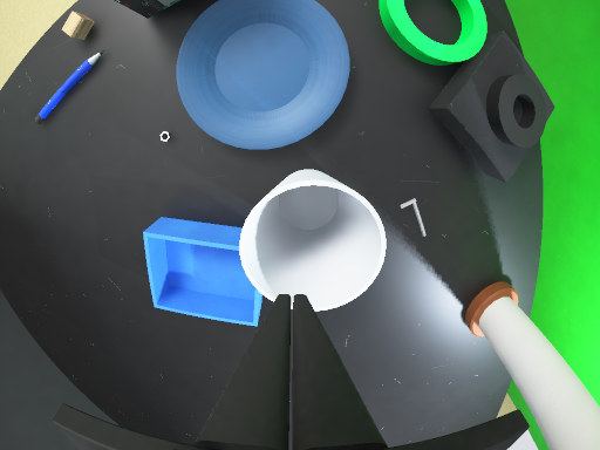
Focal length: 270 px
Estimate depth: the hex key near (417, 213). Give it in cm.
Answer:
Maybe 26.8 centimetres.
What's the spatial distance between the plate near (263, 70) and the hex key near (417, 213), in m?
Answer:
About 0.208 metres, straight-line.
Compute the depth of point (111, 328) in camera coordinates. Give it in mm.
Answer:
The depth is 343 millimetres.
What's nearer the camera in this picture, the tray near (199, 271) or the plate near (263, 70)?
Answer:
It looks like the plate is nearer.
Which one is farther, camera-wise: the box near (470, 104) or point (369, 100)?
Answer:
Probably point (369, 100).
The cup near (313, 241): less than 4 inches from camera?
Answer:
no
